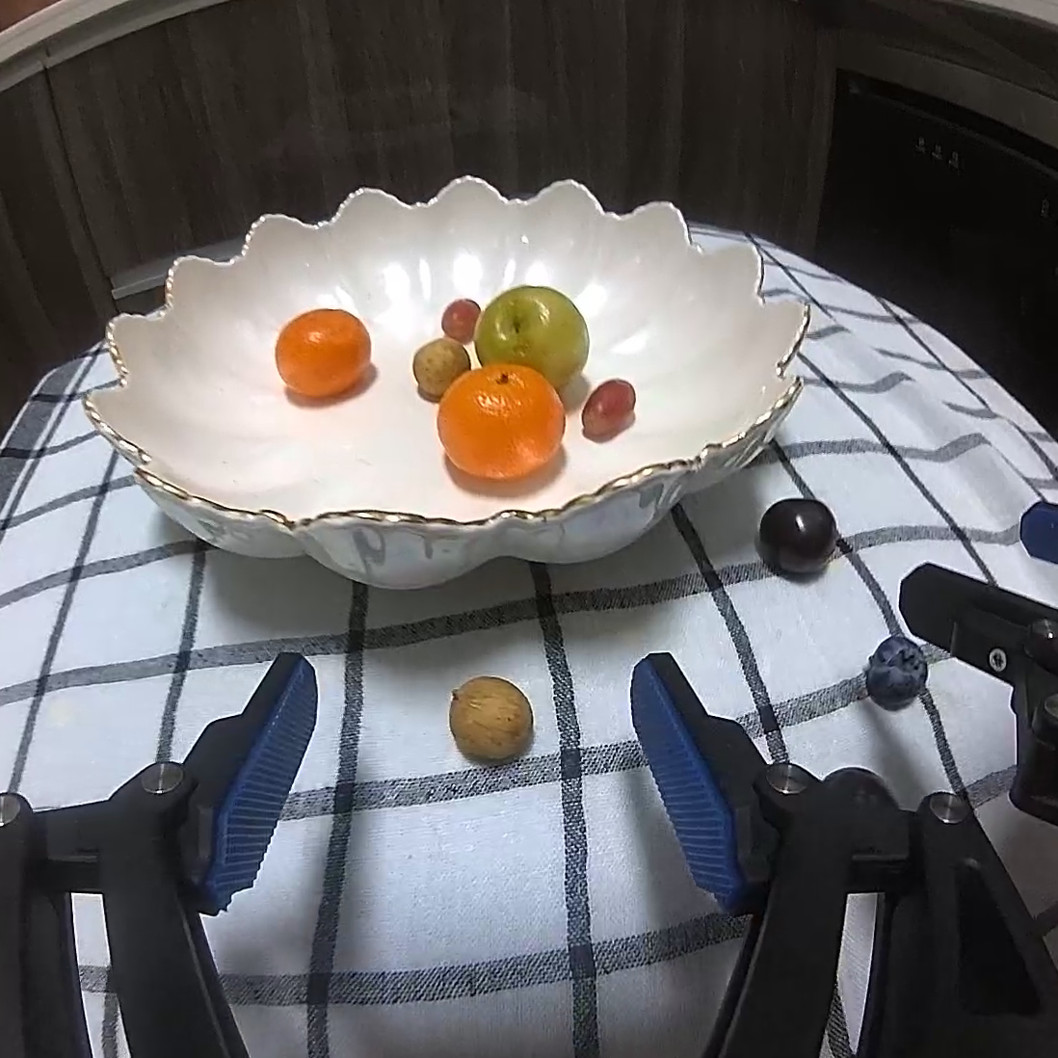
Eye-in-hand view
The white scalloped bowl at column 402, row 553 — depth? I need it in mm.
=> Approximately 135 mm.
What's the actual width across the brown round fruit at column 491, row 719? I need it in mm.
=> Approximately 22 mm.
In the actual world, the green apple at column 531, row 335 is how far from the dark plum at column 799, row 534? I need it in mm.
=> Approximately 125 mm.
How far is the blueberry at column 898, row 673 away from the white scalloped bowl at column 402, row 553? I need it in mm.
=> Approximately 151 mm.
